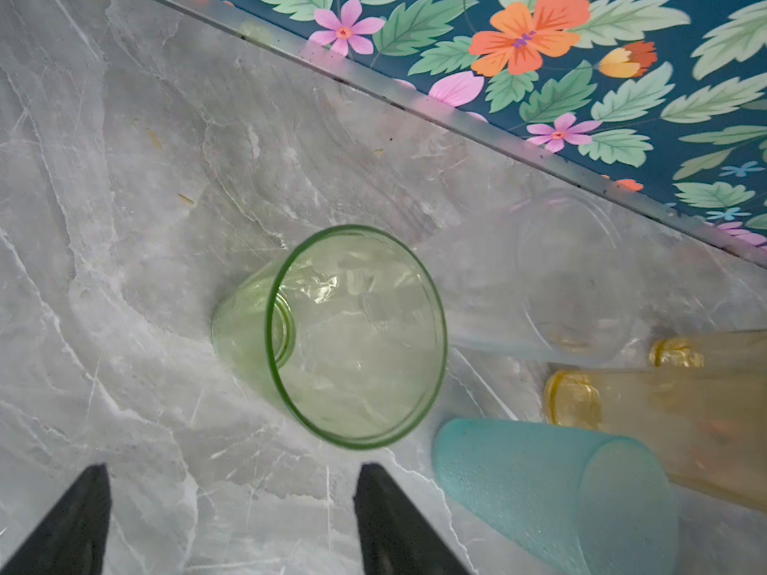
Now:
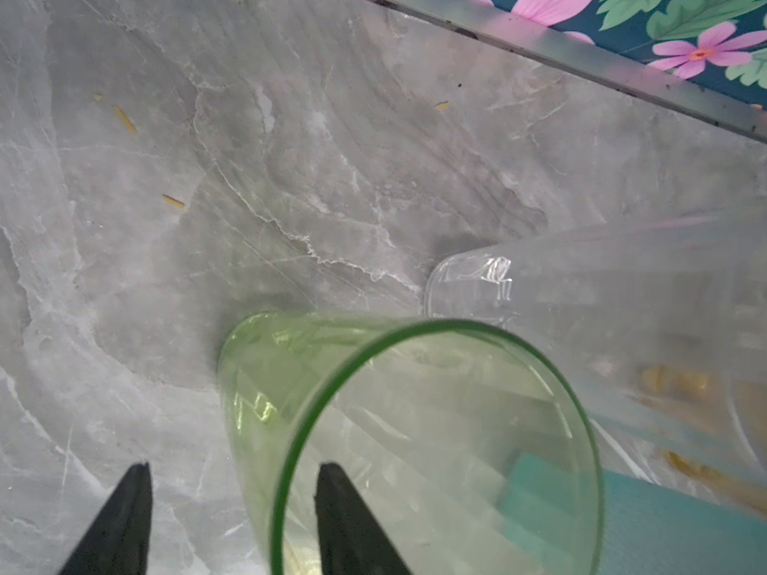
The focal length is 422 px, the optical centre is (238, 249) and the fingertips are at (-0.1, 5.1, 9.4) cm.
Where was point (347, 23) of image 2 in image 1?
[312, 90]
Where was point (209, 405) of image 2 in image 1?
[204, 353]
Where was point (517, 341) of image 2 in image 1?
[397, 245]
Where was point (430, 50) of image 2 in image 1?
[370, 114]
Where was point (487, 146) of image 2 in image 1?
[411, 183]
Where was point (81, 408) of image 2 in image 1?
[108, 345]
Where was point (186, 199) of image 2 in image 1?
[194, 199]
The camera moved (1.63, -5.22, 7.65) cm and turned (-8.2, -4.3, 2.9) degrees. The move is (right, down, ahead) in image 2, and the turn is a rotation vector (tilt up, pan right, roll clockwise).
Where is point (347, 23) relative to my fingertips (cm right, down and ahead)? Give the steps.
Same point in image 1: (312, 90)
Lens distortion: small
Without the rotation = (312, 90) rotated by (8.2, 4.3, -2.9) degrees = (341, 8)
Shift in y = 8 - 23 = -15 px
Pixels from centre = 8 - 249 = -241 px
Depth = (focal length · move down - pixels from centre · move ahead) / shift = (422 · (-5.22) - (-241) · 7.65) / (-15) = (-2202.84 - (-1843.65)) / (-15) = -359.19 / (-15) = 23.9 cm
Right of the camera ≈ 6.3 cm
Down from the camera ≈ -12.0 cm
Offset = (right, down, depth) - fingertips = (6.3, -12.0, 23.9) - (-0.1, 5.1, 9.4) = (6.4, -17.1, 14.5) cm
Would closing now pinch that exact spot? no
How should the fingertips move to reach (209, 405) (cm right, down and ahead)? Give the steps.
Same point in image 1: (204, 353)
Lens distortion: small
Without the rotation = (204, 353) rotated by (8.2, 4.3, -2.9) degrees = (240, 291)
Shift in y = 291 - 405 = -114 px
Pixels from centre = 291 - 249 = 42 px
Depth = (focal length · move down - pixels from centre · move ahead) / shift = (422 · (-5.22) - 42 · 7.65) / (-114) = (-2202.84 - 321.3) / (-114) = -2524.14 / (-114) = 22.1 cm
Right of the camera ≈ -1.5 cm
Down from the camera ≈ 7.7 cm
Offset = (right, down, depth) - fingertips = (-1.5, 7.7, 22.1) - (-0.1, 5.1, 9.4) = (-1.4, 2.6, 12.7) cm
Would closing now pinch that exact spot? no
